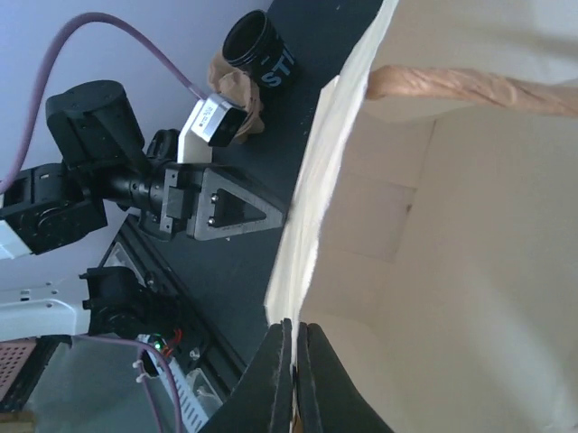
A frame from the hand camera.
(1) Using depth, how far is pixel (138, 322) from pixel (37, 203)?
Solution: around 229 mm
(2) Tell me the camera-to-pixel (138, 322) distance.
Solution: around 478 mm
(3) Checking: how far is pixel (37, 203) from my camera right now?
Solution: around 311 mm
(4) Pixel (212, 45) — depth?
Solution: around 734 mm
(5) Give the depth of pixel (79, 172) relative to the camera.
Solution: around 322 mm
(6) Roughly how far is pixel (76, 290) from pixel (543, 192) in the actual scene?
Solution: around 500 mm
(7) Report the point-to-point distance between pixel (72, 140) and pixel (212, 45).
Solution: around 525 mm
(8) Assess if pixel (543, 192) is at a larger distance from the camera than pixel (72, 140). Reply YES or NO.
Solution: NO
